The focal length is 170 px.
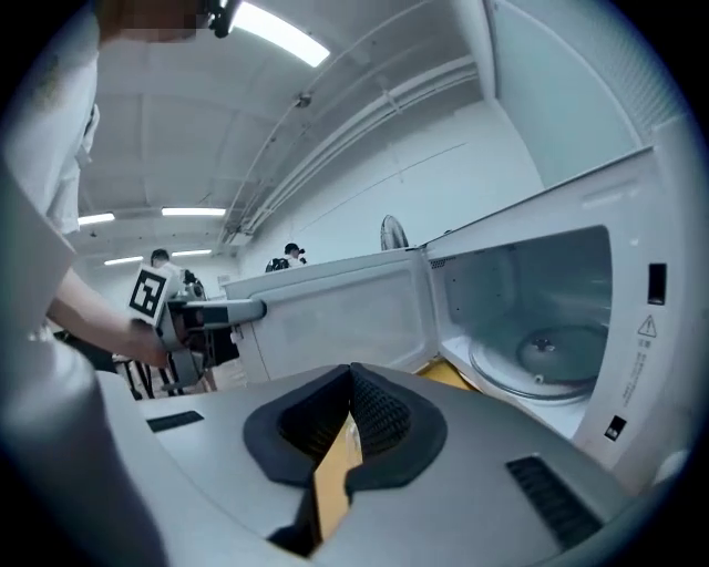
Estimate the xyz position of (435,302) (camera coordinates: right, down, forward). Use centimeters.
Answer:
(17.2, 4.7, 31.4)

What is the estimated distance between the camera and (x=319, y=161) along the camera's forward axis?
2.078 m

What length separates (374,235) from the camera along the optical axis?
2.178m

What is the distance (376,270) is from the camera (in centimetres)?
28.0

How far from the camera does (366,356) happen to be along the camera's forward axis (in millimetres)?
274

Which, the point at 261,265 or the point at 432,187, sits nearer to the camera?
the point at 432,187

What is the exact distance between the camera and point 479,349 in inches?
9.14

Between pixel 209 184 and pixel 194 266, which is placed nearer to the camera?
pixel 209 184

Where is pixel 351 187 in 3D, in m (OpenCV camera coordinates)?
(0.017, -1.389, 2.337)

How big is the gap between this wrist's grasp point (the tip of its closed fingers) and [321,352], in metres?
0.159

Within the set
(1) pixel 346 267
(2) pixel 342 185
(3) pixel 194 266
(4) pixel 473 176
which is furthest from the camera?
(3) pixel 194 266

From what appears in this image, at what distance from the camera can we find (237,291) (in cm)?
20.4

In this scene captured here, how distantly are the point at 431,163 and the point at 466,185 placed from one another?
493 millimetres

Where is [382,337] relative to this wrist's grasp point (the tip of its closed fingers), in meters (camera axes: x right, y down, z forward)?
(0.064, 0.050, 0.180)

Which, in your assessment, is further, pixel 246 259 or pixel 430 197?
pixel 246 259

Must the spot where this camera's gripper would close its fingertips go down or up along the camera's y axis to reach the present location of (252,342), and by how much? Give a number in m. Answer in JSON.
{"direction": "down", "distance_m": 0.036}

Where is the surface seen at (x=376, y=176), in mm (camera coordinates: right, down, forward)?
(346, -1405, 2054)

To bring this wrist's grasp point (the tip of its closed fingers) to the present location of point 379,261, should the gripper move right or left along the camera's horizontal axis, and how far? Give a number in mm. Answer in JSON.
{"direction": "right", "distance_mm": 56}

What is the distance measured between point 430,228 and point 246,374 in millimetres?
1940

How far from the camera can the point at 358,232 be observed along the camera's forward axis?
7.717ft

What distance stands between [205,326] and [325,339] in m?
0.167

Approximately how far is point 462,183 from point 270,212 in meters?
3.432

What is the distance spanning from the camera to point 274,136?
6.802ft

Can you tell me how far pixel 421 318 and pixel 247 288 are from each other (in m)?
0.305

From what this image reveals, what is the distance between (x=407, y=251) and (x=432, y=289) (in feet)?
0.305

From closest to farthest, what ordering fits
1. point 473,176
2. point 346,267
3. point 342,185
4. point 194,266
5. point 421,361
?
1. point 346,267
2. point 421,361
3. point 473,176
4. point 342,185
5. point 194,266

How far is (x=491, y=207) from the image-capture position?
48.67 inches
